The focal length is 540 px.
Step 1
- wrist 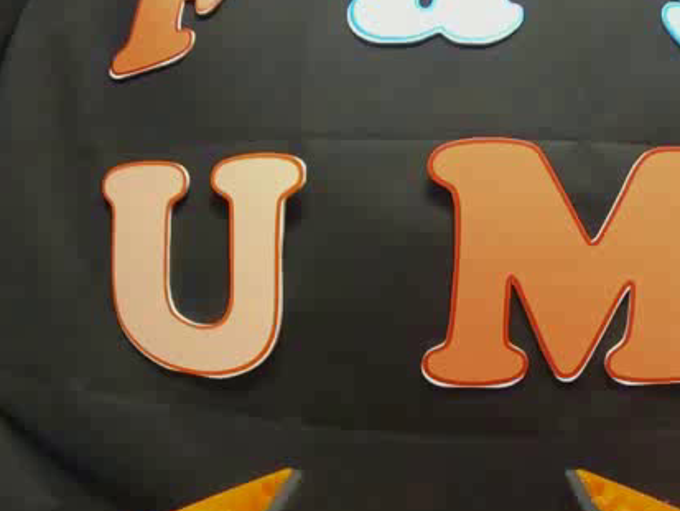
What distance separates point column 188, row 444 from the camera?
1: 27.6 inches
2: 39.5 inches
1
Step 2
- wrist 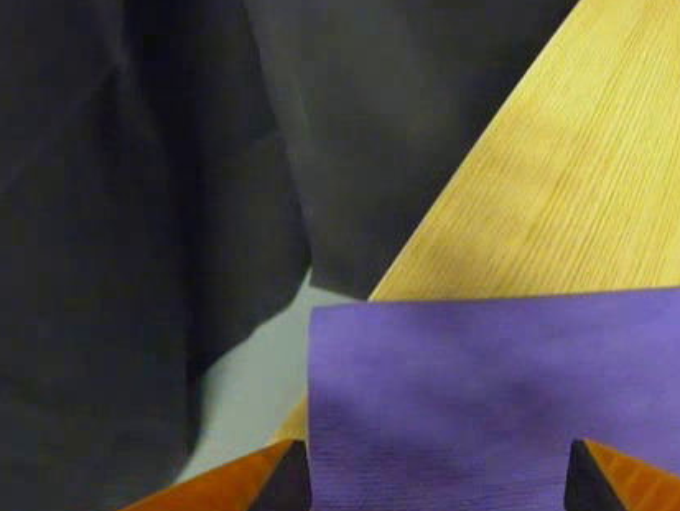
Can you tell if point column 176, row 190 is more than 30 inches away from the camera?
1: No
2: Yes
1
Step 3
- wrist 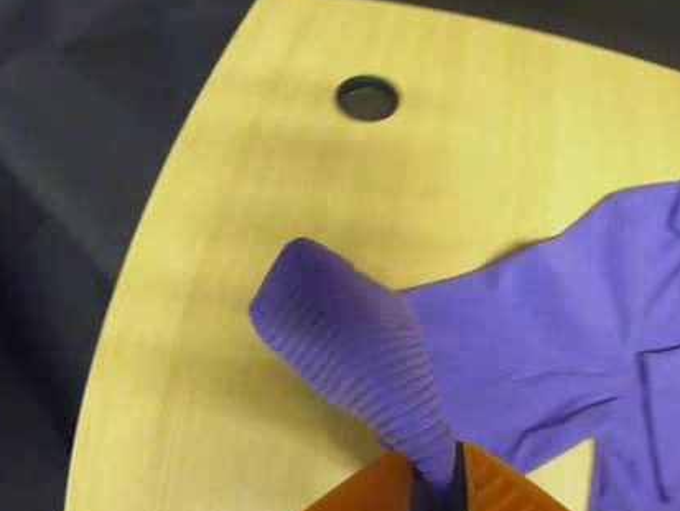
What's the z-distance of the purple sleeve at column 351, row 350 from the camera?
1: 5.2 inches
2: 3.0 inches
1
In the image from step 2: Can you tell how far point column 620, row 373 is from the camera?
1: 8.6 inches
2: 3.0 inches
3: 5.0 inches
1
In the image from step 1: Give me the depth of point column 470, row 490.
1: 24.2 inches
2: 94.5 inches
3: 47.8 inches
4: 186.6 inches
1
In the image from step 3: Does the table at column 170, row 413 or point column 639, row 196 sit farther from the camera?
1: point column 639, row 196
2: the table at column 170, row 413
1
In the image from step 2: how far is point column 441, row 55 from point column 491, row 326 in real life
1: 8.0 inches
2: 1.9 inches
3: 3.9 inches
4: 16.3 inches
4
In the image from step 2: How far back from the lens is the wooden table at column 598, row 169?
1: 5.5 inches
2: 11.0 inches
2
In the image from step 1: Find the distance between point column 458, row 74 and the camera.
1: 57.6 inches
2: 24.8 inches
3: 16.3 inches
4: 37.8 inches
2
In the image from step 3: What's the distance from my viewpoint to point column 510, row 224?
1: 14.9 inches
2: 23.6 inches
1
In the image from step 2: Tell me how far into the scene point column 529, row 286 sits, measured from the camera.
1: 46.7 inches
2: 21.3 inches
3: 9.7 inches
3
